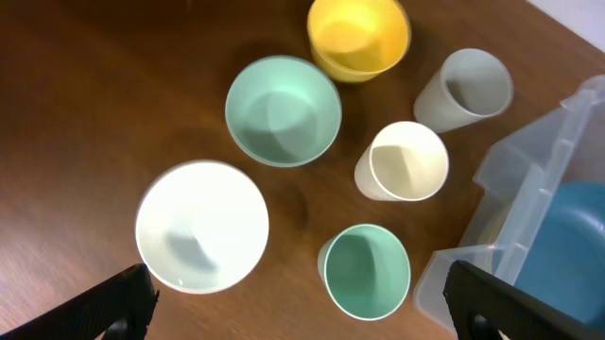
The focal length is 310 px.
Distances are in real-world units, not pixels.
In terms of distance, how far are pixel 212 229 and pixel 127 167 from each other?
0.377 ft

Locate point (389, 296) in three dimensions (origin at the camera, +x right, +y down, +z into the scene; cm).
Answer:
(7.7, 11.2, 27.3)

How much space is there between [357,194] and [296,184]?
73 mm

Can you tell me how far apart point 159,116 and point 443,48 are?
15.01 inches

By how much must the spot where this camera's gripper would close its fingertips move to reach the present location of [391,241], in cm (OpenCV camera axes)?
(7.9, 2.9, 17.7)

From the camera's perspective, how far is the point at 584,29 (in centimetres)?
45.2

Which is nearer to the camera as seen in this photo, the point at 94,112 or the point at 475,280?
the point at 475,280

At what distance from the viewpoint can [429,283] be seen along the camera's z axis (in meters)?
0.338

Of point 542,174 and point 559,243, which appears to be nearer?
point 542,174

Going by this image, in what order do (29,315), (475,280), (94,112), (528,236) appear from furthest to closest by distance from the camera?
(94,112) > (29,315) > (528,236) > (475,280)

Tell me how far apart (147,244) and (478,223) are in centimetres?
35.8

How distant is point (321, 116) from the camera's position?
0.355m

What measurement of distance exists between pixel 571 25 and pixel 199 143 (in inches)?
22.19

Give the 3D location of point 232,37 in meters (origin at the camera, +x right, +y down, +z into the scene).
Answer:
(-0.090, -0.167, 0.383)

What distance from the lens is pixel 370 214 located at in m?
0.356

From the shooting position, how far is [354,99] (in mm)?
386

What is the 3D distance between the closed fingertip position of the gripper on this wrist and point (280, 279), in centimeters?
24.7

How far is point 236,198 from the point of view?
0.330 meters

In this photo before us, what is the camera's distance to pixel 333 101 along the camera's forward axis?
1.085ft

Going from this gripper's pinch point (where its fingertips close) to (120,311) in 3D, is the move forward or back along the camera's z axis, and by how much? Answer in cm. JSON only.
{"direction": "back", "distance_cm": 1.7}

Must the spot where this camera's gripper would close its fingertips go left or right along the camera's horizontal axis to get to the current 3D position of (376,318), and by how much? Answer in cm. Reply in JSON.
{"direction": "right", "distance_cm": 6.1}

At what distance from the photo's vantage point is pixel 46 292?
0.296 metres

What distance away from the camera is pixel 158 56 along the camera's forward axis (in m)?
0.364

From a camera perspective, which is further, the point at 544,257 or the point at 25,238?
the point at 544,257

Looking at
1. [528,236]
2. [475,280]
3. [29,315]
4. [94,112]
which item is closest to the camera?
[475,280]

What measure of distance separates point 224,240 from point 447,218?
10.29 inches

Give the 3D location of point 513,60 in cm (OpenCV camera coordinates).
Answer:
(30.0, -15.7, 43.4)
